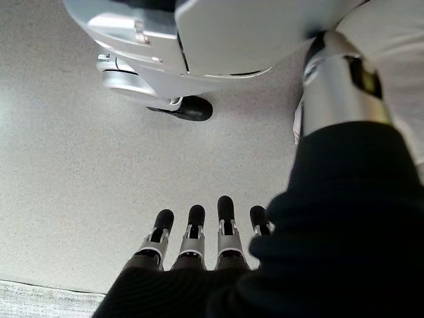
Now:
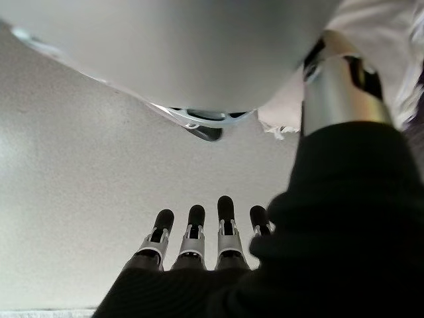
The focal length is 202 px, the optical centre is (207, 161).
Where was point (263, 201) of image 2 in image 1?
hidden
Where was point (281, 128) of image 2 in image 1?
hidden
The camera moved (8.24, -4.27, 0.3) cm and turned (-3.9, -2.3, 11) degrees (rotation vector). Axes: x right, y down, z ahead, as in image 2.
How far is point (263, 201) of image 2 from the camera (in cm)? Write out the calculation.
Same point in image 1: hidden, so can't triangulate
Depth ≈ 59.3 cm
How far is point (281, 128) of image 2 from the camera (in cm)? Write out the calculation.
Same point in image 1: hidden, so can't triangulate
Depth ≈ 52.7 cm
